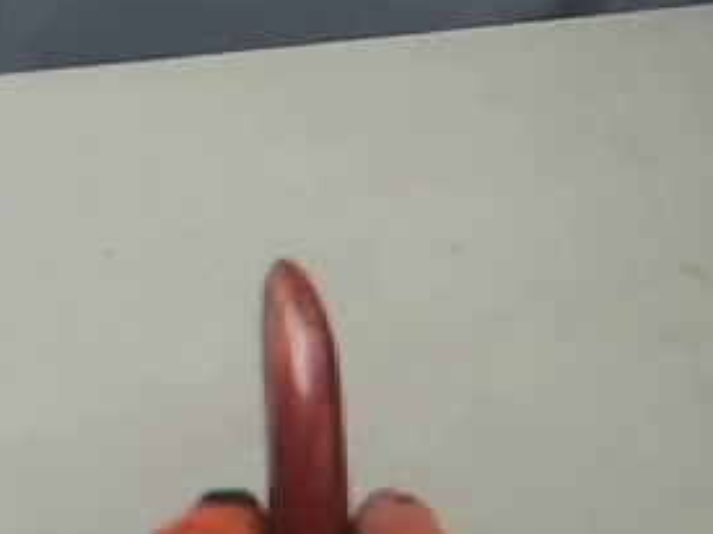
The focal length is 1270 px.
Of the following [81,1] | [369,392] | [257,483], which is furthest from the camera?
[81,1]

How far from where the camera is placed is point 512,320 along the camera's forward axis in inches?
18.82

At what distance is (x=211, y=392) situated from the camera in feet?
1.238

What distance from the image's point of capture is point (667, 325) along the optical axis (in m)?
0.526

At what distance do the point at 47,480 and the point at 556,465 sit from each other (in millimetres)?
175

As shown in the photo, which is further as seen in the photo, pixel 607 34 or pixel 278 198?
pixel 607 34

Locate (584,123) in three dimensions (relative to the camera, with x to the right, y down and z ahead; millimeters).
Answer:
(115, -73, 647)

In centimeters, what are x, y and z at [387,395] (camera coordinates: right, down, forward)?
(1.0, 4.1, 41.3)

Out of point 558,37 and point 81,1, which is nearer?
point 81,1

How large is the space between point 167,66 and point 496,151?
15.9cm

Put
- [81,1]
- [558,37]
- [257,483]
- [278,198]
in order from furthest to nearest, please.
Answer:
[558,37] → [81,1] → [278,198] → [257,483]

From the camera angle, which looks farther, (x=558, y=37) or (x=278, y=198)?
(x=558, y=37)

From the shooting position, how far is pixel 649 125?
2.233 feet

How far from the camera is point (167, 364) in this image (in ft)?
1.238

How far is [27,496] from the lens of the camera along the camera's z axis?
0.318m

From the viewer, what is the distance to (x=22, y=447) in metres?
0.329

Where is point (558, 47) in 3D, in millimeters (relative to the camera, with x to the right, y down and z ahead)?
(113, -122, 716)

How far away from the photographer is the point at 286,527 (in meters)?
0.111

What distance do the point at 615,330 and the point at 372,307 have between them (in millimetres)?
113

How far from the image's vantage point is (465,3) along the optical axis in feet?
2.830

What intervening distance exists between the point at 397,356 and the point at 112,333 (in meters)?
0.102

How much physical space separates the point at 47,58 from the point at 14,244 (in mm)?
291

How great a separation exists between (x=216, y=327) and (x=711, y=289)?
0.260 metres
